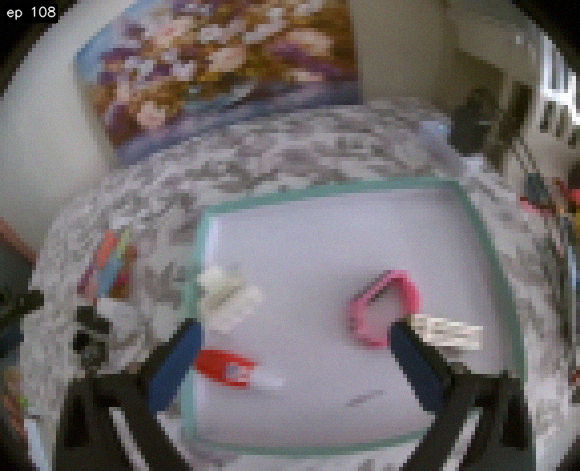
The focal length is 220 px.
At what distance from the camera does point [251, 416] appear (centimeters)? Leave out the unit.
14.8
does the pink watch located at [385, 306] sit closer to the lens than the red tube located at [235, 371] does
No
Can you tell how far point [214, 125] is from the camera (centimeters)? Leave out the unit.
38.9
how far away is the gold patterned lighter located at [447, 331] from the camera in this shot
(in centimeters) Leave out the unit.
13.2
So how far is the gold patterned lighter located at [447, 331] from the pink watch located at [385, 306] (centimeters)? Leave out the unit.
5.9
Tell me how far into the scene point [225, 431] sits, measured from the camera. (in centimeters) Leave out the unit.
14.3
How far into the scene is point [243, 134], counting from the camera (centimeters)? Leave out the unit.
35.9
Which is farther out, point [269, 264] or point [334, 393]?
point [269, 264]
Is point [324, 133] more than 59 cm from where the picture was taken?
No
